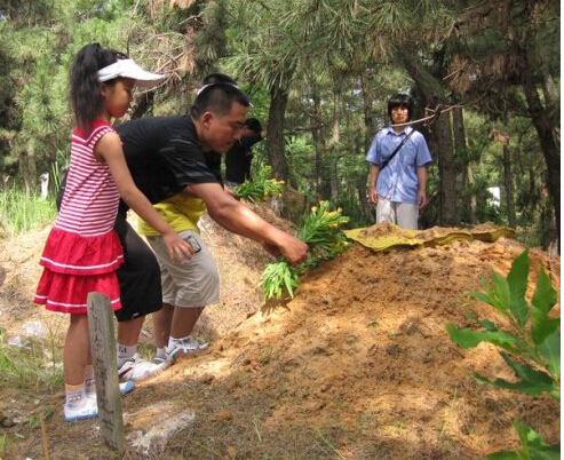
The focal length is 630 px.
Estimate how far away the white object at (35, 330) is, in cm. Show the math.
Opposite edges: (21, 330), (45, 331)
Real size ≈ 20.5 cm
Size in pixels = √((45 - 21)² + (331 - 330)²) = 24 px
Depth = focal length × real size / size in pixels = 630 × 20.5 / 24 = 538.1 cm
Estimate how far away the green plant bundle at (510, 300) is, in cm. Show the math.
Opposite edges: (526, 250), (526, 393)
Real size ≈ 27.2 cm
Size in pixels = 393 - 250 = 143 px
Depth = focal length × real size / size in pixels = 630 × 27.2 / 143 = 119.8 cm
